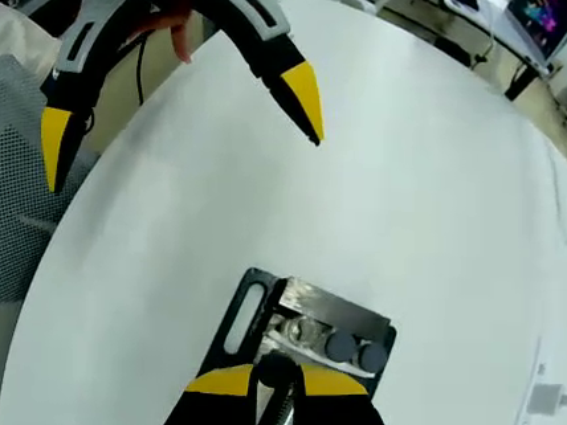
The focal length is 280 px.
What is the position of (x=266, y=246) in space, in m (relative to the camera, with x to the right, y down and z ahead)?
(-0.013, 0.028, 0.227)

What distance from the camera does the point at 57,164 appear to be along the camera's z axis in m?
0.12

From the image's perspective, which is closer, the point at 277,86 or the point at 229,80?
the point at 277,86

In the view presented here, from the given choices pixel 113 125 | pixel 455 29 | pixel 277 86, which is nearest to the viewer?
pixel 277 86

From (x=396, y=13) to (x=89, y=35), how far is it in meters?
2.95

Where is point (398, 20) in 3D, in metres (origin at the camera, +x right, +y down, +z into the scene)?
(1.068, -1.789, 1.997)

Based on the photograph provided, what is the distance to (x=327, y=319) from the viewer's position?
0.17 m

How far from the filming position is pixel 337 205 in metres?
0.25

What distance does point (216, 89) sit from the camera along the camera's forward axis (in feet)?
0.94

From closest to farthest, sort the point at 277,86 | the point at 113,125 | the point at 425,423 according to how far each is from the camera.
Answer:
the point at 277,86, the point at 425,423, the point at 113,125

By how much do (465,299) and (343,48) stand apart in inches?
14.13

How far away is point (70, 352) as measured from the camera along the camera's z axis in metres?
0.17

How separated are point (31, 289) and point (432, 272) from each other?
1.268ft

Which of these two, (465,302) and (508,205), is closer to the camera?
(465,302)

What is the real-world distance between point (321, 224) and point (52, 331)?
26.2 cm

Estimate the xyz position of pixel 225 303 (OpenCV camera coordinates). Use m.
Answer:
(-0.044, 0.070, 0.204)

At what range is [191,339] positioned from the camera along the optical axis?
7.47 inches

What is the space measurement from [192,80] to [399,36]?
0.37 meters

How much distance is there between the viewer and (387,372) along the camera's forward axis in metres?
0.20

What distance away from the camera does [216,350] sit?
0.611 feet

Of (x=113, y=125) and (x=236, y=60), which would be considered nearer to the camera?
(x=236, y=60)

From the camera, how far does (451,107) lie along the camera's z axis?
34.5cm

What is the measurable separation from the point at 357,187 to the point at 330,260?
77mm
